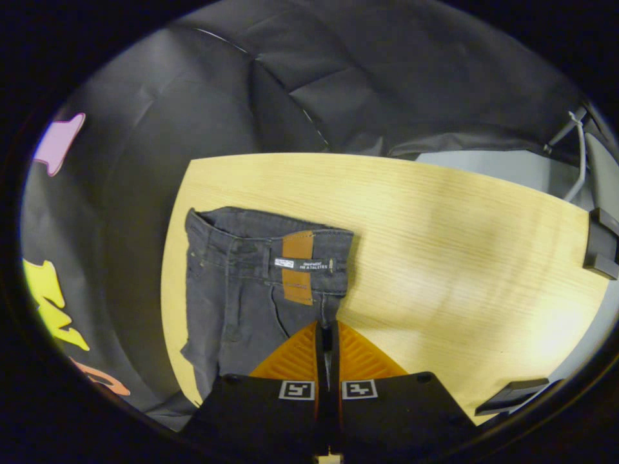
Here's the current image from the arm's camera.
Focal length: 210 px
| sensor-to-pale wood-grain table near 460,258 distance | 12.8 cm |
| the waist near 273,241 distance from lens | 21.1 cm |
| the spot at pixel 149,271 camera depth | 45.1 cm |
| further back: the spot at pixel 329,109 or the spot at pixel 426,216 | the spot at pixel 329,109 |
